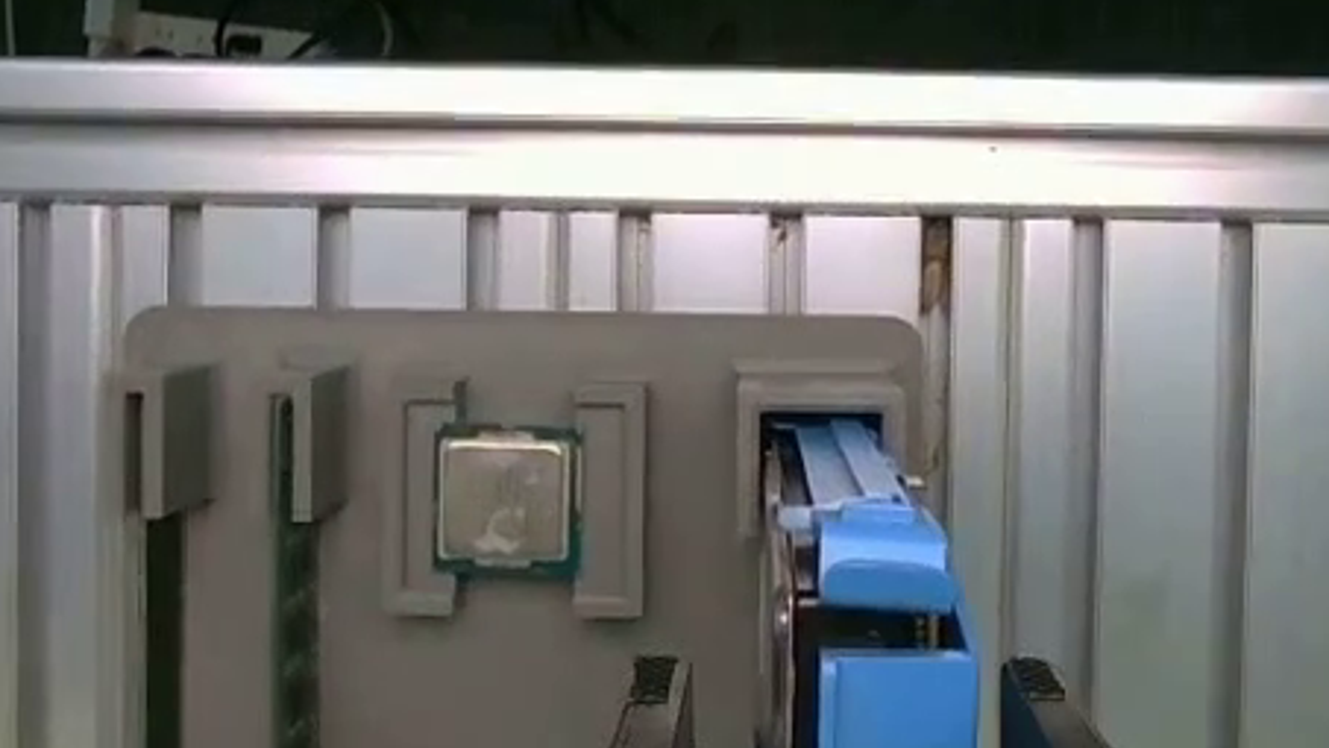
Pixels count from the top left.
The processor chip near column 506, row 482 — how wide is it in reality?
A. 3.4 centimeters
B. 1.7 centimeters
A

Compute the depth of the processor chip near column 506, row 482 in camera coordinates.
A. 52.3 centimeters
B. 28.6 centimeters
B

